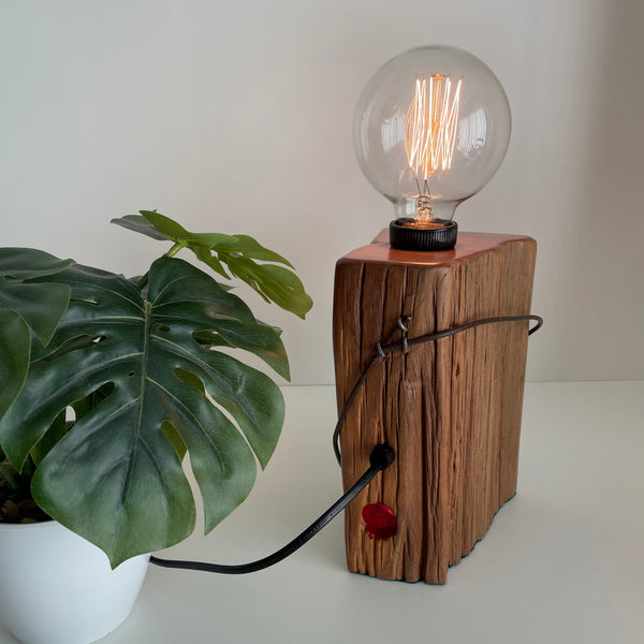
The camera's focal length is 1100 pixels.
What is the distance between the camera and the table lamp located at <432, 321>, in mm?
roughly 627 mm

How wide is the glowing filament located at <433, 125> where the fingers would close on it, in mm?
roughly 30 mm

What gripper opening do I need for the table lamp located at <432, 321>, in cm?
roughly 11.7 cm

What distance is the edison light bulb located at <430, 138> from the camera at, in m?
roughly 0.670 m

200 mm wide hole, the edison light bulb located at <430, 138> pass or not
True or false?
true

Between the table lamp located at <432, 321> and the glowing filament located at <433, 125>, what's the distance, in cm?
roughly 12.5 cm

